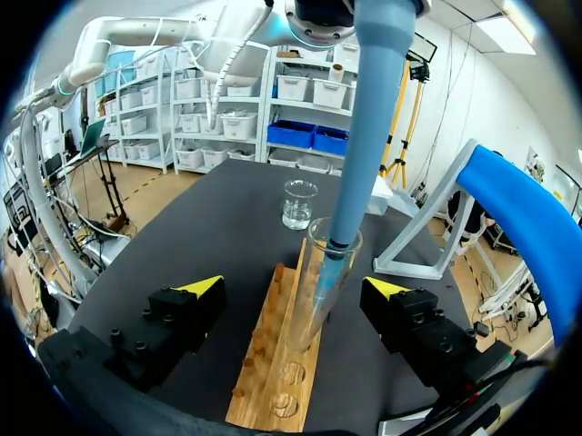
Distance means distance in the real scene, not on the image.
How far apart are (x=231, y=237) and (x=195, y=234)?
7.3 centimetres

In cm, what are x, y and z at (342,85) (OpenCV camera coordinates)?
(38.5, -102.4, 127.7)

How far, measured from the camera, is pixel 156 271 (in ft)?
0.82

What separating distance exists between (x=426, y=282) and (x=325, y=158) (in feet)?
6.12

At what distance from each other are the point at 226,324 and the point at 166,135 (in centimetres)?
274.1

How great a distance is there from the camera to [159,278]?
0.24 metres

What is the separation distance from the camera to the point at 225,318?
0.22 m

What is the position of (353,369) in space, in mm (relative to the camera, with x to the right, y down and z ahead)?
(73, 198, 172)

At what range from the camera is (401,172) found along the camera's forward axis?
207.5cm

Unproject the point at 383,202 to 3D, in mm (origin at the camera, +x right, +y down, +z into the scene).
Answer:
(225, -26, 453)

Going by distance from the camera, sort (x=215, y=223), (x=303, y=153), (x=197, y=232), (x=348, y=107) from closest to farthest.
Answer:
(x=197, y=232), (x=215, y=223), (x=348, y=107), (x=303, y=153)

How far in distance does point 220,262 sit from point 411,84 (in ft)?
8.03

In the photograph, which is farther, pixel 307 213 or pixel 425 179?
pixel 425 179

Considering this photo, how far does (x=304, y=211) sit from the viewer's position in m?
0.36

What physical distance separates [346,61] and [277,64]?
0.62 meters

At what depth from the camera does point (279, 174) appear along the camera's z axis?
60.1cm

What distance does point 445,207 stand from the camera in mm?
2155

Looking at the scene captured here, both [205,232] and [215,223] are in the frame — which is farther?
[215,223]

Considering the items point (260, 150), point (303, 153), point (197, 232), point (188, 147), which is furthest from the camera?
point (188, 147)

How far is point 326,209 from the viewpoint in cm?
46.9

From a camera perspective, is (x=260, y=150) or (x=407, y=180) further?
(x=407, y=180)

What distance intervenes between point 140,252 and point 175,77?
9.087 feet

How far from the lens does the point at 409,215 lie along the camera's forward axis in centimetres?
46.4
